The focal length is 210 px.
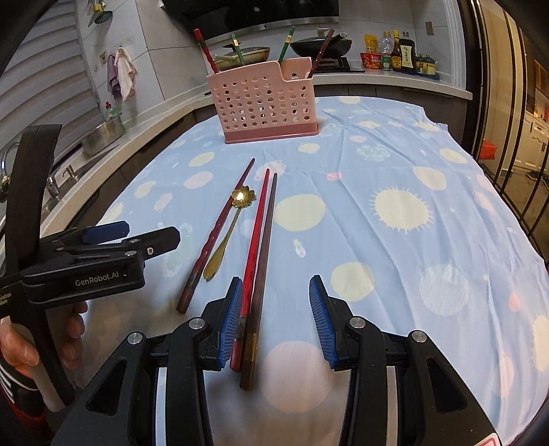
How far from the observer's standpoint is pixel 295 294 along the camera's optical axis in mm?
151

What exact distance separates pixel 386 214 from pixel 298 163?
5.59 inches

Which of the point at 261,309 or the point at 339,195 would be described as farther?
the point at 339,195

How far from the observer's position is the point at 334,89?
2.267 ft

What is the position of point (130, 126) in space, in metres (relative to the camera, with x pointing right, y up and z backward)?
(-0.791, 0.565, -0.852)

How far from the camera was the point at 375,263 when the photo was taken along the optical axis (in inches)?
6.08

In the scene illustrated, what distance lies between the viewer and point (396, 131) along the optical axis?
322 millimetres

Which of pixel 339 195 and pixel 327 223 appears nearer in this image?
pixel 327 223

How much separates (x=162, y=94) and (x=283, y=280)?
1.05 m

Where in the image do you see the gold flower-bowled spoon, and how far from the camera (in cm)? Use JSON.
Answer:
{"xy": [228, 228], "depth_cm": 21.4}

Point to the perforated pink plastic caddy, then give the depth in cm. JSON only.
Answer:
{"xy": [263, 106], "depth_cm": 32.3}

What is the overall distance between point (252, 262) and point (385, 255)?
0.11m

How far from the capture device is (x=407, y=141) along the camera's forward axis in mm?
288

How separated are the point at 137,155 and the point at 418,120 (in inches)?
30.85

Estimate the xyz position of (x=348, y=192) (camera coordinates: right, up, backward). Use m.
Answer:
(0.079, 0.041, -0.220)

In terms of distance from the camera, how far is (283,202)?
0.23m

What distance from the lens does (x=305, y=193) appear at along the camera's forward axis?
0.23m

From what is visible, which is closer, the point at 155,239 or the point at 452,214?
the point at 155,239

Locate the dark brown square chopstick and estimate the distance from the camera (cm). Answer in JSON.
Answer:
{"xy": [266, 247], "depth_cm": 18.7}

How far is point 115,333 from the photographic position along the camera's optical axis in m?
0.14
